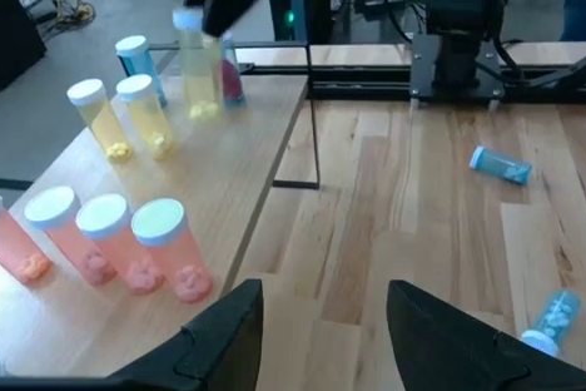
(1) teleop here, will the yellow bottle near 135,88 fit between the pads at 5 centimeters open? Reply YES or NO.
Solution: YES
